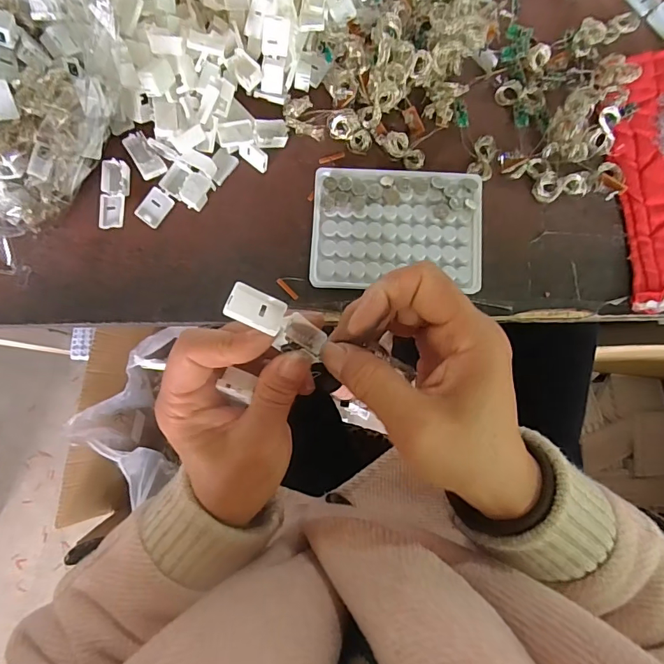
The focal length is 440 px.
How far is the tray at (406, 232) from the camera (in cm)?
34.9
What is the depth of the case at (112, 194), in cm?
35.7
